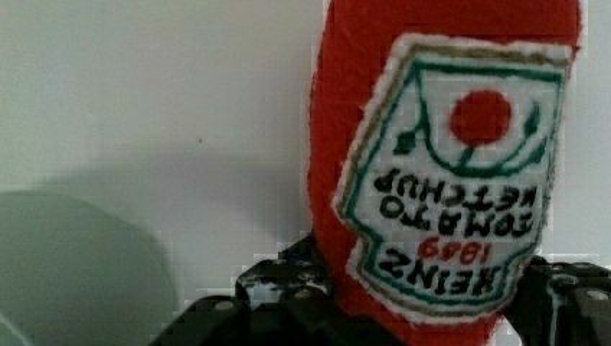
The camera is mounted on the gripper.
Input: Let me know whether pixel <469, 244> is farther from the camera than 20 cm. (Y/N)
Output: N
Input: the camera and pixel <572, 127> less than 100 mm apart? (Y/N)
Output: N
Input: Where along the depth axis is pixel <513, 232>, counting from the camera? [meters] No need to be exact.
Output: That's 0.11 m.
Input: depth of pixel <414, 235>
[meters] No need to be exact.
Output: Somewhere near 0.11 m.
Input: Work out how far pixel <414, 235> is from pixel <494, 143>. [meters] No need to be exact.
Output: My estimate is 0.03 m.
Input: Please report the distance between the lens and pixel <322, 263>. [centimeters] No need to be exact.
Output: The depth is 13 cm.
